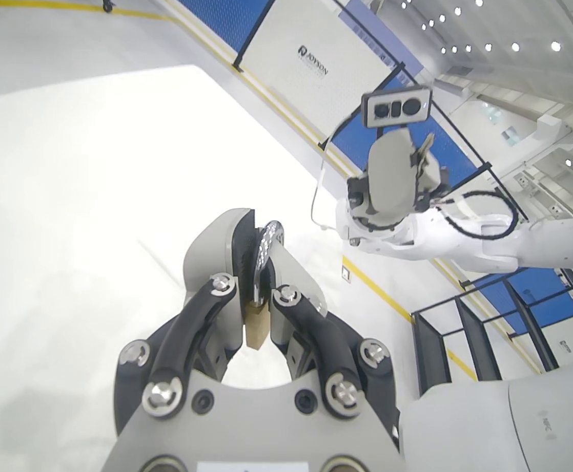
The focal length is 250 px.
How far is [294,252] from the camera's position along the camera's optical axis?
0.480 m

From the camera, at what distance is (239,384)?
27.6cm

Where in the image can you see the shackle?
(266, 241)

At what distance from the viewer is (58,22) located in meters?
1.284

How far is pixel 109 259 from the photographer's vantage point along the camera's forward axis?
0.241 metres

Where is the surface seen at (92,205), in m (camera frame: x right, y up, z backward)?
(-0.224, 0.036, -0.256)

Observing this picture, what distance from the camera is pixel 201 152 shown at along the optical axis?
1.446ft

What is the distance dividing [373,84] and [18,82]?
3003 millimetres

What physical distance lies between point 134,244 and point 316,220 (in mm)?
432

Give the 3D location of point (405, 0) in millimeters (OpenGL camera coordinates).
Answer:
(2286, 4490, -4469)

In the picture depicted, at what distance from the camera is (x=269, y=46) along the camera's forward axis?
2.653 meters

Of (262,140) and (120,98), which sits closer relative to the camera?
(120,98)

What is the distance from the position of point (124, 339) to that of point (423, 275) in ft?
12.075

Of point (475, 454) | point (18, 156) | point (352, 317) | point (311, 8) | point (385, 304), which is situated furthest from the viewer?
point (311, 8)

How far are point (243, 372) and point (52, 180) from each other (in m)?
0.310

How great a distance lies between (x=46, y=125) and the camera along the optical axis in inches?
10.26

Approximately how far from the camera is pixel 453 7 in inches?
161.31

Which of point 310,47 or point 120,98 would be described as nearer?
point 120,98
